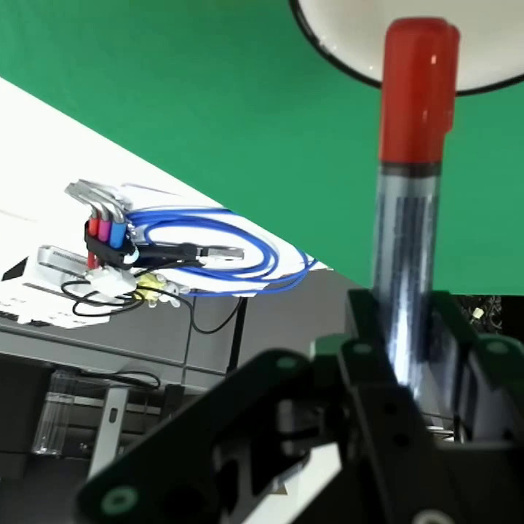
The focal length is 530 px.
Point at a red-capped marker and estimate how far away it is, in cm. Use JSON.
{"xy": [421, 41], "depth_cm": 12.9}
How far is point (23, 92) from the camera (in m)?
0.39
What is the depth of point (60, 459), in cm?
169.4
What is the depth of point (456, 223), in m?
0.48
